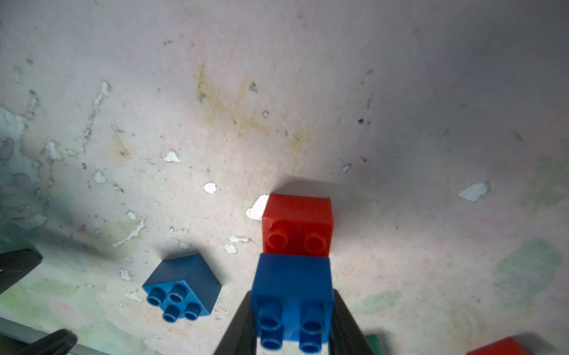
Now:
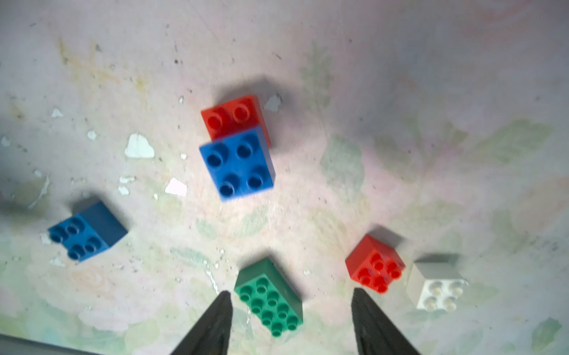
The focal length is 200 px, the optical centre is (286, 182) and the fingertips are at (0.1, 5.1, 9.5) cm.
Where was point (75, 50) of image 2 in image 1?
[220, 85]
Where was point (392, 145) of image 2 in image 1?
out of view
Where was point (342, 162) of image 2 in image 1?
[528, 268]
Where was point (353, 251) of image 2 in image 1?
[481, 348]
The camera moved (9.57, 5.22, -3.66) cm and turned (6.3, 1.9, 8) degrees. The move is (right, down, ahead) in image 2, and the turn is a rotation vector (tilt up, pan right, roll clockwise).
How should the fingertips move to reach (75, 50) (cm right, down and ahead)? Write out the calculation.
Match in image 1: (220, 85)
Lens distortion: small
Corrected for the turn = (220, 85) rotated by (-6.3, -1.9, -8) degrees = (205, 120)
Disparity in x = 205 − 75 = 130 px
Pixels from centre = 205 − 286 = -81 px
Depth = (focal length × move right − pixels from centre × move ahead) ÷ disparity = (200 × 9.57 − (-81) × (-3.66)) ÷ 130 = (1914 − 296.46) ÷ 130 = 1617.54 ÷ 130 = 12.4 cm
Right of the camera ≈ -13.1 cm
Down from the camera ≈ -7.7 cm
Offset = (right, down, depth) − fingertips = (-13.1, -7.7, 12.4) − (0.1, 5.1, 9.5) = (-13.2, -12.8, 2.9) cm
Is that point where the fingertips would close? no
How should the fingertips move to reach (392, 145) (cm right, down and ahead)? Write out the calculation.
Match in image 1: out of view, so can't triangulate
Depth by eye ≈ 14.4 cm
Right of the camera ≈ 7.6 cm
Down from the camera ≈ -2.5 cm
Offset = (right, down, depth) − fingertips = (7.6, -2.5, 14.4) − (0.1, 5.1, 9.5) = (7.5, -7.6, 4.9) cm
Is that point where the fingertips would close? no
